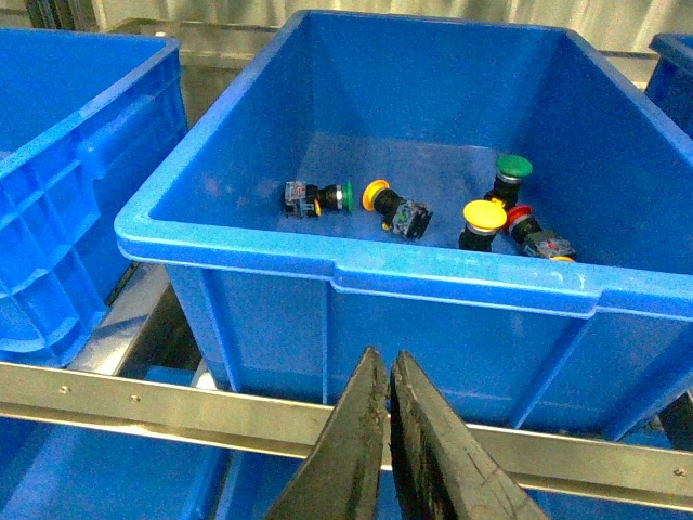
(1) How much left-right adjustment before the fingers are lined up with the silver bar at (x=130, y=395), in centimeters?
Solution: Left by 16.4 cm.
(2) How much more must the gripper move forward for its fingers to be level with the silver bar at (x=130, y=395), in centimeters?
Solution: About 14.3 cm.
